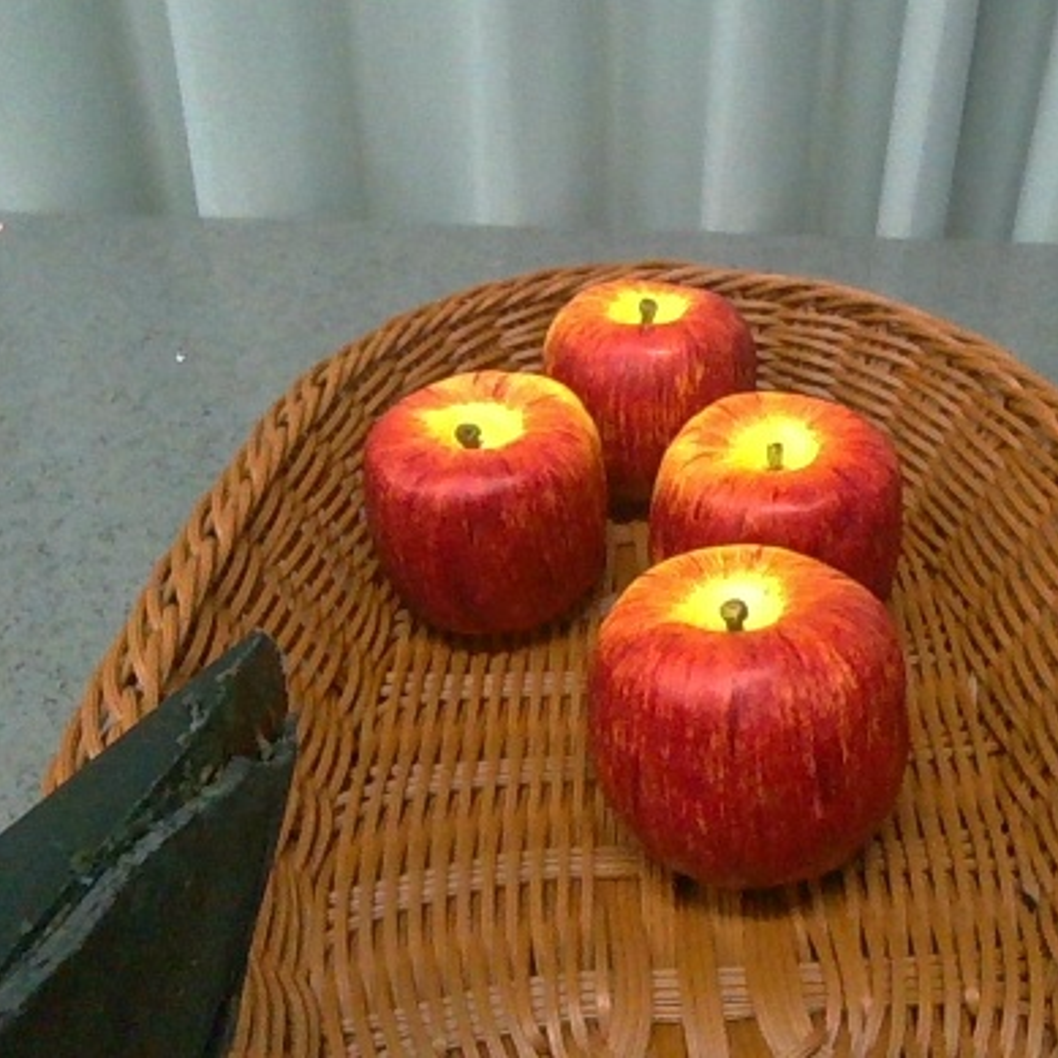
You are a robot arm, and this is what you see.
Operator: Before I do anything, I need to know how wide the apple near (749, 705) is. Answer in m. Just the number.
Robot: 0.067
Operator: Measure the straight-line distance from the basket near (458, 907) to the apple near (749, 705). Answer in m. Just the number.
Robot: 0.084
